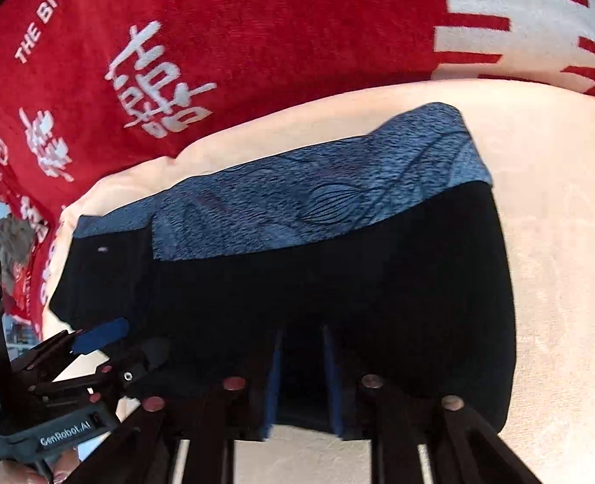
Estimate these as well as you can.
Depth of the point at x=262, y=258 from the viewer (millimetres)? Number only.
158

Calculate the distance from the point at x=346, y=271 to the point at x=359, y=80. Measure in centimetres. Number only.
15

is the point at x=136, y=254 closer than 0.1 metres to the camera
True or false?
false

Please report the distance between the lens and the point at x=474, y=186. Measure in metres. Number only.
0.12

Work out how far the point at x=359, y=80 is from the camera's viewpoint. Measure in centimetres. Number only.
18

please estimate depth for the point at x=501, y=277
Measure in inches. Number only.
4

